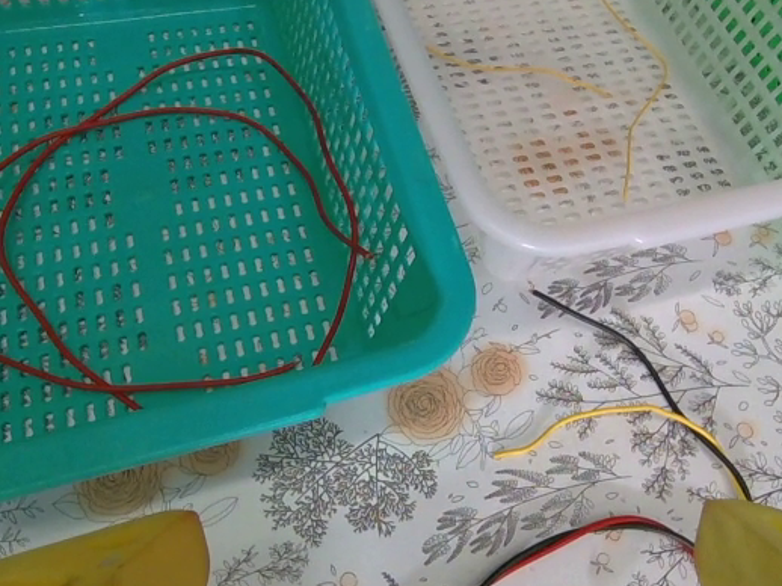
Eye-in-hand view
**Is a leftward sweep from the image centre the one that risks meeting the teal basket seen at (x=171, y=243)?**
yes

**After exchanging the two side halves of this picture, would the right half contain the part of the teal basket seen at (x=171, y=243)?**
yes

